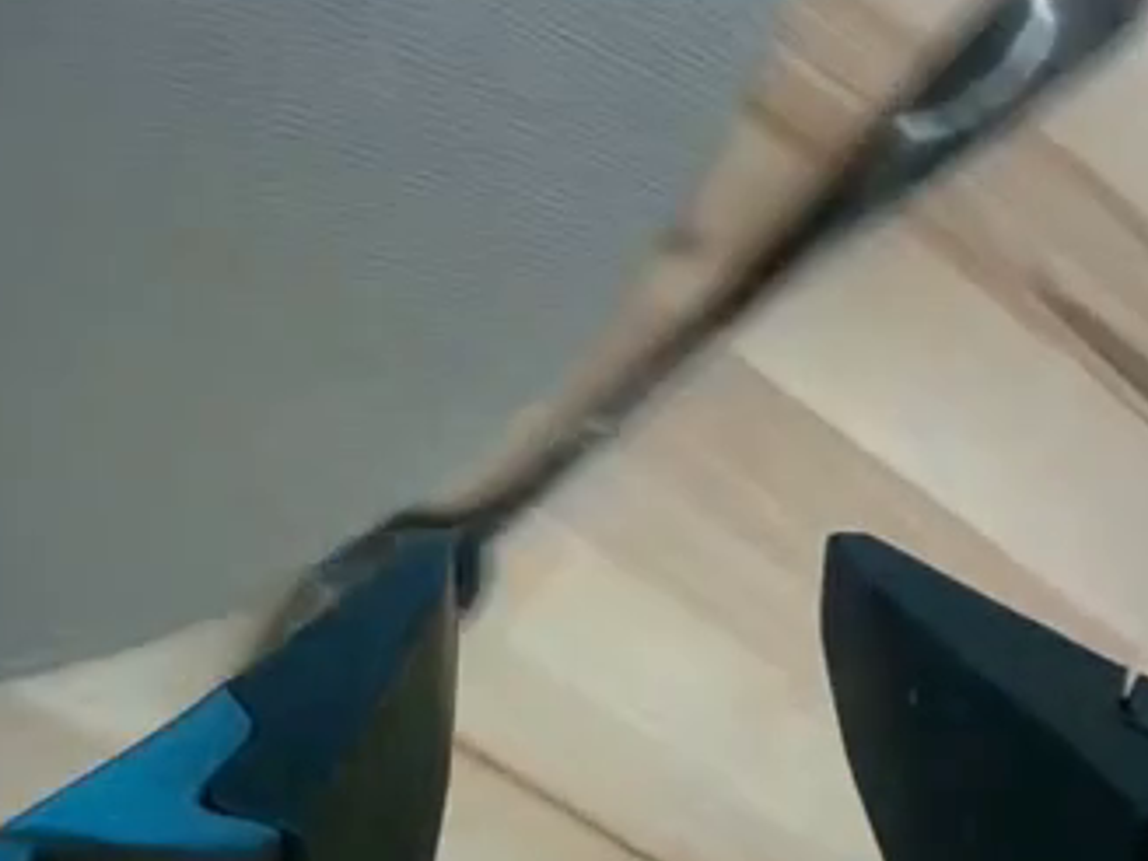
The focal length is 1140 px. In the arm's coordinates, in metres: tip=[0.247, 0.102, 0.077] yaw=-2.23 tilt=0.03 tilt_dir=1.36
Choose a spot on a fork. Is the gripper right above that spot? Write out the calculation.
Fork: pixel (775, 271)
Going straight down, the gripper lands at: (635, 318)
Error right in the image ≈ 0.023 m
Error up in the image ≈ 0.008 m
Image right, in the arm's axes = (cos(yaw), sin(yaw)) = (cos(-2.23), sin(-2.23)) = (-0.612, -0.790)
Image up, in the arm's axes = (-sin(yaw), cos(yaw)) = (0.790, -0.612)
Move = error right × image right + error up × image up = 0.023 × (-0.612, -0.790) + 0.008 × (0.790, -0.612) = (-0.008, -0.023) m
Goal = tip + move = (0.247, 0.102) + (-0.008, -0.023) = (0.239, 0.079) m
Length of the move = √((-0.008)² + (-0.023)²) = 0.024 m
Lined up (within 0.02 m)? 0.024 ≥ 0.02, so no
